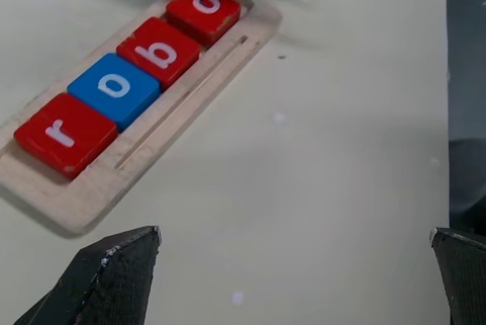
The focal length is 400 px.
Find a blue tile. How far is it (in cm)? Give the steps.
Position in the image: (112, 86)
Opposite edges: (89, 68), (144, 110)
Apparent size = sqrt((144 - 89)^2 + (110 - 68)^2) = 69 px
Physical size ≈ 3.2 cm
Depth = focal length * physical size / apparent size = 400 * 3.2 / 69 = 18.6 cm
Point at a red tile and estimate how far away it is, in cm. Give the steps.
Position in the image: (68, 134)
Opposite edges: (42, 108), (93, 159)
Apparent size = sqrt((93 - 42)^2 + (159 - 108)^2) = 72 px
Physical size ≈ 3.2 cm
Depth = focal length * physical size / apparent size = 400 * 3.2 / 72 = 17.8 cm
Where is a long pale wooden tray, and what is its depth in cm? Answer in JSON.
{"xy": [74, 202], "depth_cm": 16.2}
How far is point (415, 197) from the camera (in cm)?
19.8
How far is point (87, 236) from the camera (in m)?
0.160
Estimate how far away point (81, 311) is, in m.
0.063
